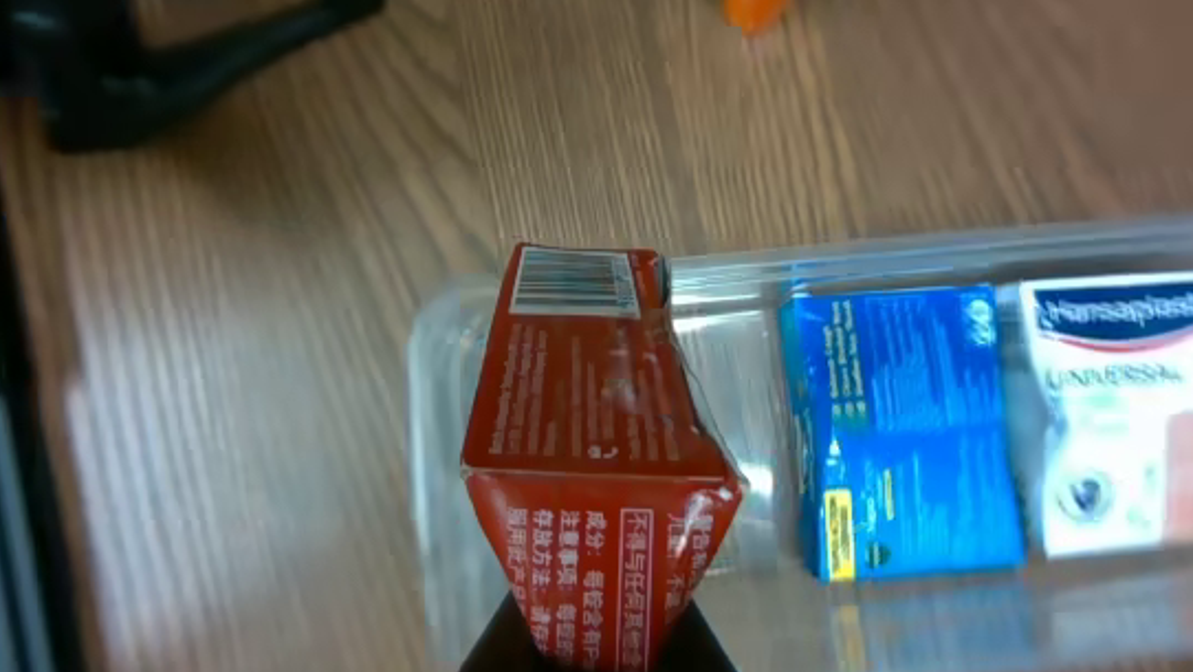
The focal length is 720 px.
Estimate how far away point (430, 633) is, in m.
0.306
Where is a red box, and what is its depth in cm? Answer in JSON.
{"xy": [579, 441], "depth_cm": 7.1}
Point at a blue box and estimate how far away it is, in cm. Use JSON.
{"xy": [899, 432], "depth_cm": 27.7}
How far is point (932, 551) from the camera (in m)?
0.274
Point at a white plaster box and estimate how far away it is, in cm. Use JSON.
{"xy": [1119, 406], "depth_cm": 26.9}
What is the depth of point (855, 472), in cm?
27.5
